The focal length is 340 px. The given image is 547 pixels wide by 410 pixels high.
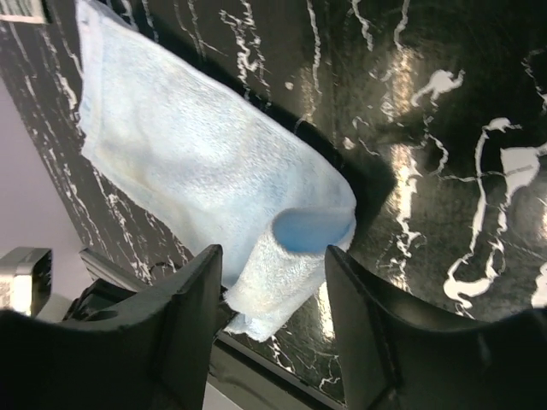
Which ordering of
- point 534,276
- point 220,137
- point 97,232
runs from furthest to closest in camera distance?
point 97,232 > point 220,137 > point 534,276

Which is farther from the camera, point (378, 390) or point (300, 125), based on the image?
point (300, 125)

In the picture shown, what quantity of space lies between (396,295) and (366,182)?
0.109 meters

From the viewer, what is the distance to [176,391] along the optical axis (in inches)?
3.30

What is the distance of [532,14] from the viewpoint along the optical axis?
0.382 ft

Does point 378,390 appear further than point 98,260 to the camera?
No

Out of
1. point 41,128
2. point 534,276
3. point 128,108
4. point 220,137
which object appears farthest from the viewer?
point 41,128

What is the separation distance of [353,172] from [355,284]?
0.348ft

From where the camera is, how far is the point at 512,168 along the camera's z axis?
0.141m

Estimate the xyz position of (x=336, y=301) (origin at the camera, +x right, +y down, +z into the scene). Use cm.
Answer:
(2.2, 3.5, 12.6)

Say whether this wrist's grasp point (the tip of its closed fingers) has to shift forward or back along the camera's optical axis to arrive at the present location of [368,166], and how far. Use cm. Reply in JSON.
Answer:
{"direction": "forward", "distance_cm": 3.6}

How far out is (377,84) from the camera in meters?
0.162

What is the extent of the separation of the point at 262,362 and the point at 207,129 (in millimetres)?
280

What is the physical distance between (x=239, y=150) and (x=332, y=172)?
0.235 ft

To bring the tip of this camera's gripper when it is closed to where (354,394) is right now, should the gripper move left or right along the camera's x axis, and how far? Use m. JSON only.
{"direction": "right", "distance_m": 0.025}

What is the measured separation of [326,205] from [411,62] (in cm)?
8.7

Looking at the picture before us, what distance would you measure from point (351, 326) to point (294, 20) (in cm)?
15.2

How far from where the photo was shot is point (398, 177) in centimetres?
17.6

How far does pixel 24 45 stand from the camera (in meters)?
0.407

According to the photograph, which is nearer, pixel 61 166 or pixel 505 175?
pixel 505 175

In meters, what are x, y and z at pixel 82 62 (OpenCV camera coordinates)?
(-0.178, -0.134, 0.303)

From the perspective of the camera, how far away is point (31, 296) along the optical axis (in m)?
0.217

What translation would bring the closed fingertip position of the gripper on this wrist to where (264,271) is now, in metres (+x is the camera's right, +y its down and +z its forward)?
(-0.005, 0.017, 0.047)

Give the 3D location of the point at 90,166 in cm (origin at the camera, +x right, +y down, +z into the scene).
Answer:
(-25.3, -5.6, 45.0)

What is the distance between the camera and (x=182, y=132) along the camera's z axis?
257 mm

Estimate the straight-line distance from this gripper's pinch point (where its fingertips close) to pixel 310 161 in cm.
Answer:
6.8

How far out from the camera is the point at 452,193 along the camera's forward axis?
16.2 centimetres
